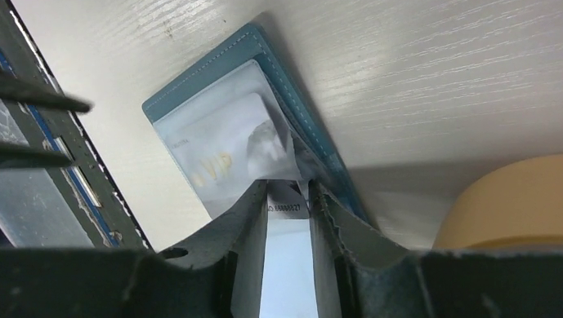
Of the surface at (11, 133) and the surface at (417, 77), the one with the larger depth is the surface at (11, 133).
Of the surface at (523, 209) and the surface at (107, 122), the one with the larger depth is the surface at (107, 122).
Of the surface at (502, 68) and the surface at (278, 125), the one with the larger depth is the surface at (278, 125).
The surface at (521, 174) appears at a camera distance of 8.8 cm.
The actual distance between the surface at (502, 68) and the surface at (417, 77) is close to 2.3 cm.
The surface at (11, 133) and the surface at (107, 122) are 19.3 cm apart.
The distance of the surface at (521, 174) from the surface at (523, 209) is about 1.7 cm.
